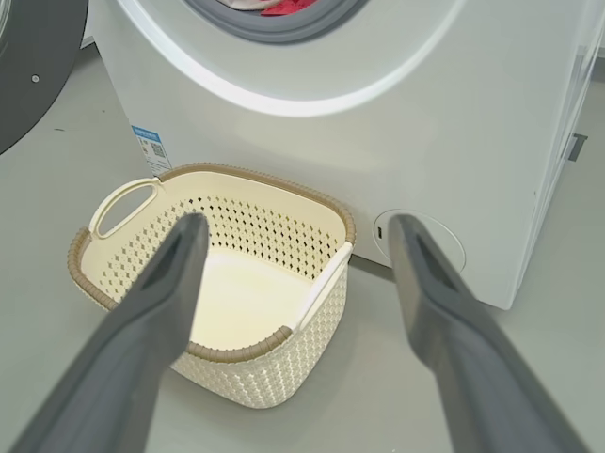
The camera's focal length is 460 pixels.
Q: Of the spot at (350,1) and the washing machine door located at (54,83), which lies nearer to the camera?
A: The spot at (350,1) is in front.
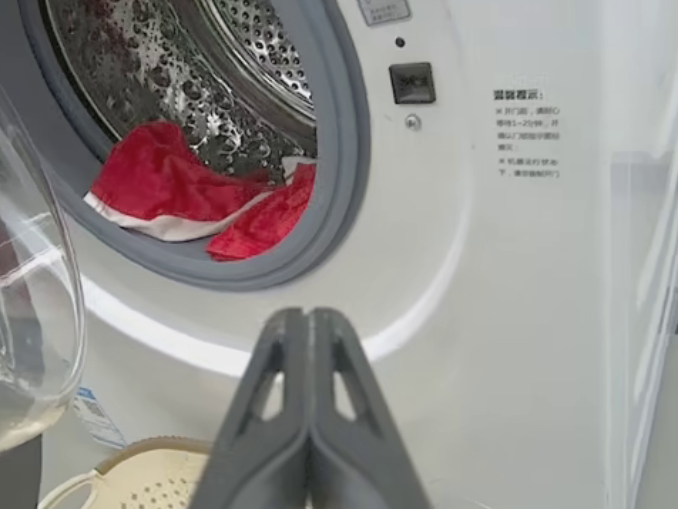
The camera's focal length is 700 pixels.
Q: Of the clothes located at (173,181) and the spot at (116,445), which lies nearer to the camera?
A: The clothes located at (173,181) is in front.
